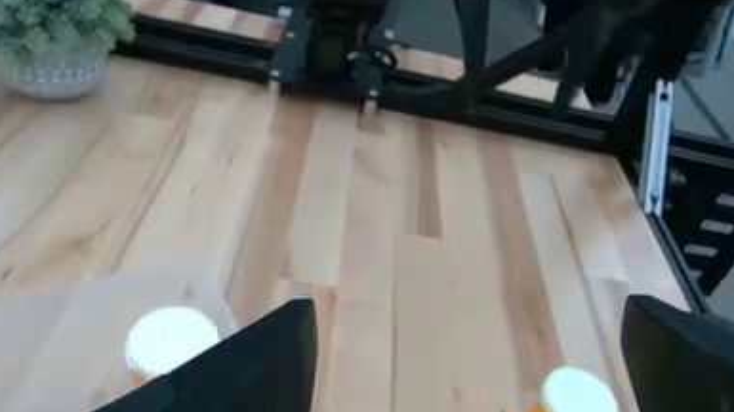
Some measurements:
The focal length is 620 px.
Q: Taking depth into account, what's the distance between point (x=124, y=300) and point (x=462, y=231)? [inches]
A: 11.3 inches
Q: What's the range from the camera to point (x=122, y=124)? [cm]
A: 59.4 centimeters
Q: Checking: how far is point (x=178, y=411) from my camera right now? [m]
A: 0.068 meters
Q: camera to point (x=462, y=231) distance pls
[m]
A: 0.565 meters
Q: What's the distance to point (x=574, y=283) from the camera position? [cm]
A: 53.7 centimeters
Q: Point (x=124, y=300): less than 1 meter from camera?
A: yes
